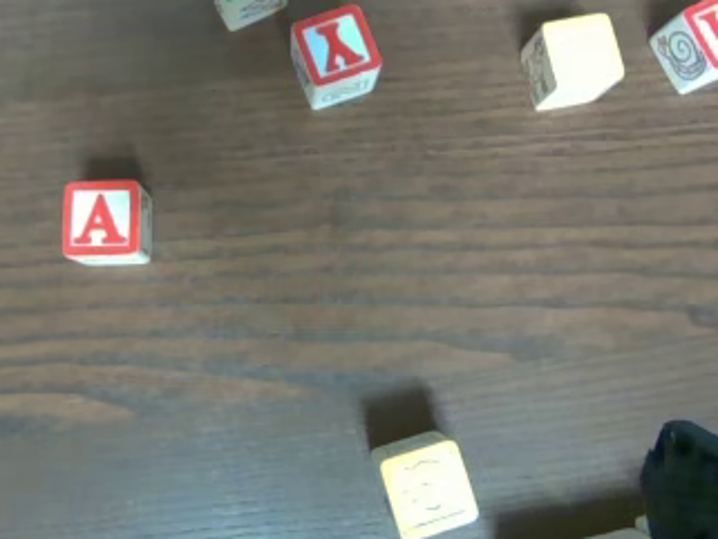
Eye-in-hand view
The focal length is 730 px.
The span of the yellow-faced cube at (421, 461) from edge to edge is 3.0 cm.
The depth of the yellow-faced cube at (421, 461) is 27.2 cm.
